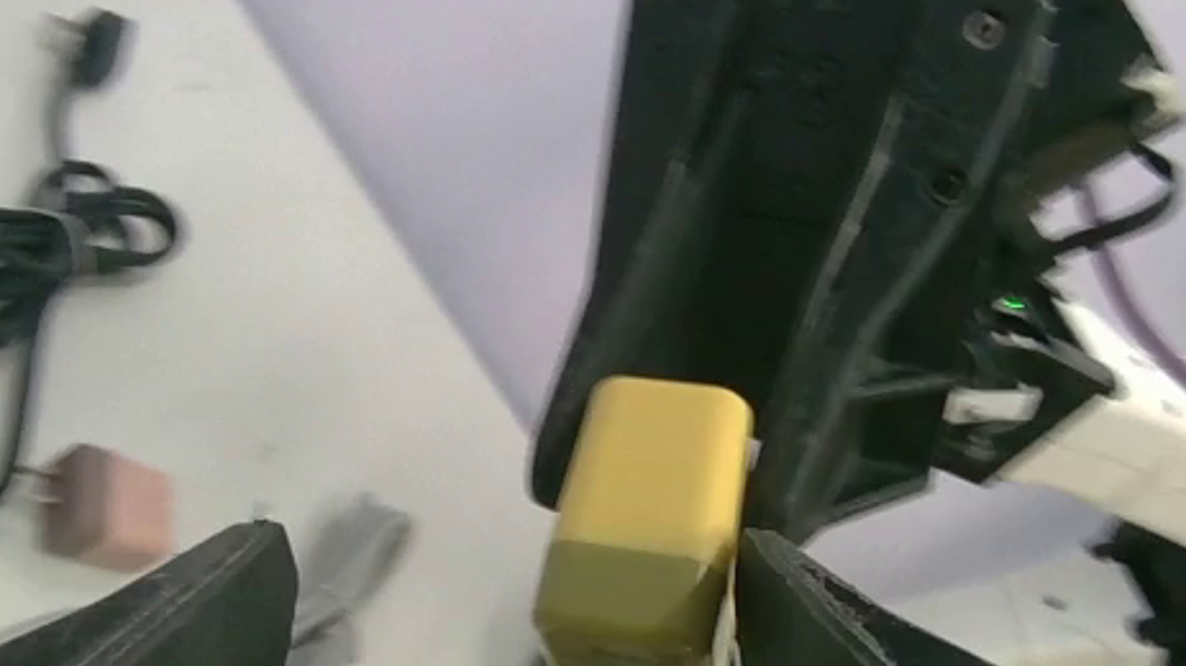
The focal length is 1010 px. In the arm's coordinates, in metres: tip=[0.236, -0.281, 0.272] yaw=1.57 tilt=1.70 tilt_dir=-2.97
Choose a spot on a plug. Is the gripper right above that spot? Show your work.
Plug: pixel (644, 549)
Where the gripper would land: below the image
Gap right in the image: about 0.007 m
Gap up in the image: about -0.008 m, after correcting for the viewing angle (in raw pixels, the point is above the landing spot)
Image right, in the arm's axes = (cos(yaw), sin(yaw)) = (cos(1.57), sin(1.57)) = (0.001, 1.000)
Image up, in the arm's axes = (-sin(yaw), cos(yaw)) = (-1.000, 0.001)
Move = gap right * image right + gap up * image up = 0.007 * (0.001, 1.000) + (-0.008) * (-1.000, 0.001) = (0.008, 0.007) m
Target = tip + move = (0.236, -0.281) + (0.008, 0.007) = (0.244, -0.274) m
Length of the move = sqrt(0.008^2 + 0.007^2) = 0.011 m
Lined up (within 0.02 m)? 0.011 < 0.02, so yes
